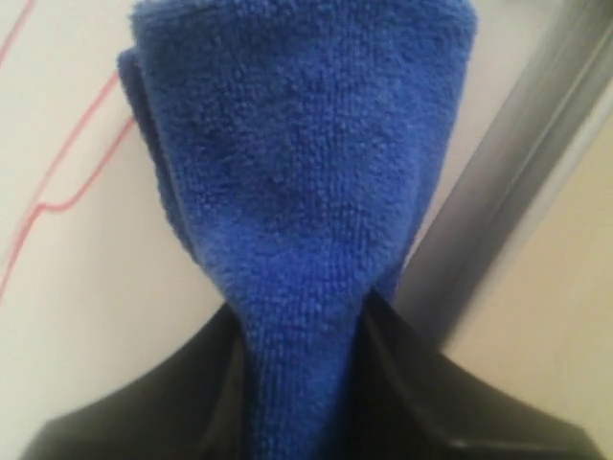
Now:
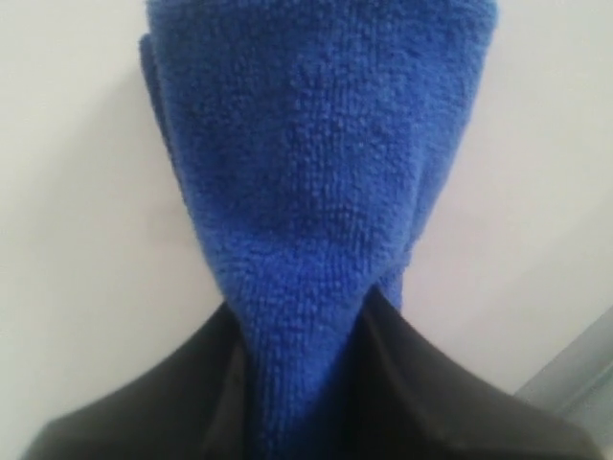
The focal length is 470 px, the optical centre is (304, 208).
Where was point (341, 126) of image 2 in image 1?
moved
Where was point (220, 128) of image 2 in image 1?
moved
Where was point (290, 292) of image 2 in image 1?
moved
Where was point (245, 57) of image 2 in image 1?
moved
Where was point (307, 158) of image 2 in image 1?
moved
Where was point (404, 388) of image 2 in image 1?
on the gripper
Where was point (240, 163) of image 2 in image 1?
moved
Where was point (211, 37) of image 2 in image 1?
moved
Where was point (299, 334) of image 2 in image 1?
moved
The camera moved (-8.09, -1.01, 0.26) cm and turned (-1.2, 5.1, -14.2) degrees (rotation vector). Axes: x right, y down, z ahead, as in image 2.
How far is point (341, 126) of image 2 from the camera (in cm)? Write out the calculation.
Match in image 1: it moved, so can't triangulate
Depth ≈ 8.6 cm
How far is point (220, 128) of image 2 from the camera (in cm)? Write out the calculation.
Match in image 1: it moved, so can't triangulate
Depth ≈ 8.9 cm
